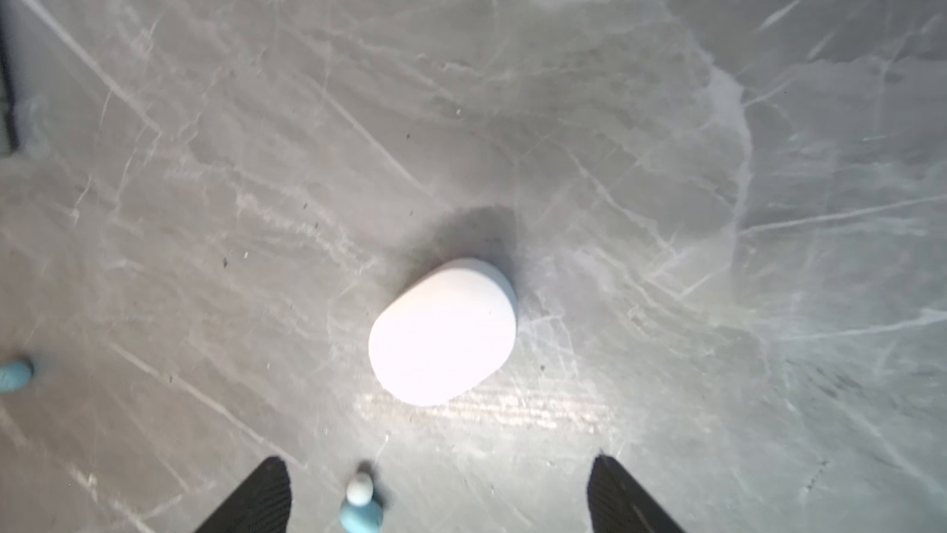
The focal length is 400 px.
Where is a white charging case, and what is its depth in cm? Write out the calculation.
Location: (443, 332)
Edges: (411, 286), (480, 382)
Span in pixels = sqrt((480 - 411)^2 + (382 - 286)^2) = 118 px
Real span ≈ 4.1 cm
Depth = focal length * real span / span in pixels = 400 * 4.1 / 118 = 13.9 cm
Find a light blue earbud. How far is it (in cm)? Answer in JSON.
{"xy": [360, 512], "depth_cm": 18.6}
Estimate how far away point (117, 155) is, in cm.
19.4
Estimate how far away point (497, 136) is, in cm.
15.3
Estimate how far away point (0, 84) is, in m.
0.193
